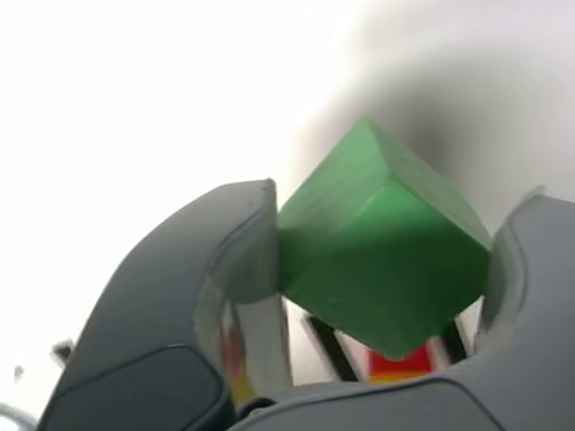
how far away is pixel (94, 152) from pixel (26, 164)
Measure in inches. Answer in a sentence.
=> In the real scene, pixel (26, 164) and pixel (94, 152) are separated by 1.8 inches, point to point.
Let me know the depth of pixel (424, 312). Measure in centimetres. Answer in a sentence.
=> The camera sees pixel (424, 312) at a depth of 11.9 centimetres.
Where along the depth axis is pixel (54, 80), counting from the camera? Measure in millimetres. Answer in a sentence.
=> Pixel (54, 80) is at a depth of 280 millimetres.
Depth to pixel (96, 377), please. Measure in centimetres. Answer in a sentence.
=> From the viewpoint of this photo, pixel (96, 377) is 7.1 centimetres away.
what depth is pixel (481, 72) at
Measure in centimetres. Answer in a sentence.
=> From where the picture was taken, pixel (481, 72) is about 26.6 centimetres away.
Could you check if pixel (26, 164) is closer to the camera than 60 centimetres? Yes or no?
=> yes
